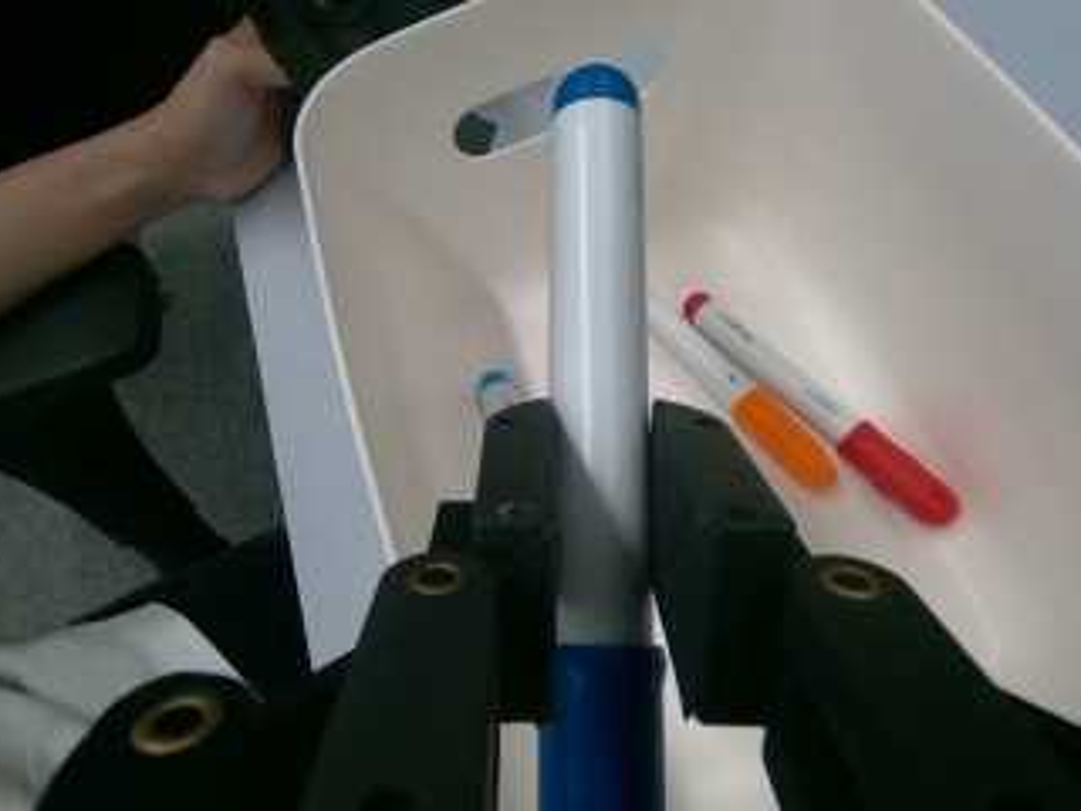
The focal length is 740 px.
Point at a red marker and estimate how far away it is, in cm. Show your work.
Pixel: (886, 464)
Opposite edges: (686, 305), (950, 517)
Size in pixels = sqrt((950 - 686)^2 + (517 - 305)^2) = 339 px
Physical size ≈ 13.2 cm
Depth = focal length * physical size / size in pixels = 740 * 13.2 / 339 = 28.8 cm
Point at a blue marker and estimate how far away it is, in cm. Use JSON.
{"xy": [602, 734], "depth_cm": 8.9}
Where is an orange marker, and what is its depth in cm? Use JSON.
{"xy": [768, 424], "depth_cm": 29.0}
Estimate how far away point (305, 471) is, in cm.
34.5
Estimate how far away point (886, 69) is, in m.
0.230
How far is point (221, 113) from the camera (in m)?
0.351
